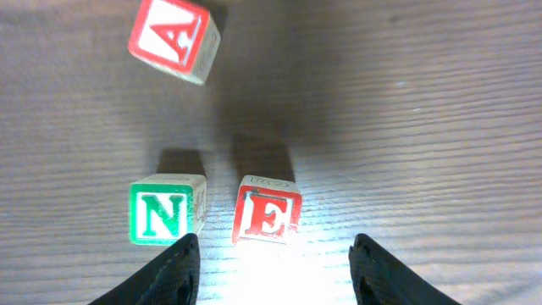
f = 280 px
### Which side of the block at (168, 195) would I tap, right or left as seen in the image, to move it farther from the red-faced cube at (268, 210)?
right

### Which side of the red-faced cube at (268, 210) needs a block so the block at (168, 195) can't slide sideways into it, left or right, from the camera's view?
left

